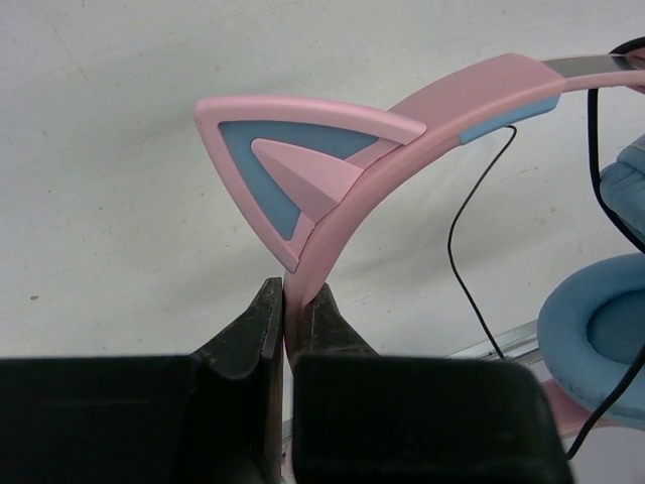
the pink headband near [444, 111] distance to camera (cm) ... 9.1
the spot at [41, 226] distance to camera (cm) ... 36.6
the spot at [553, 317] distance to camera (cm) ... 18.5
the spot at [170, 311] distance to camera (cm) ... 38.6
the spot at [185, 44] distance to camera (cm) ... 36.5
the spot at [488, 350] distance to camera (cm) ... 42.6
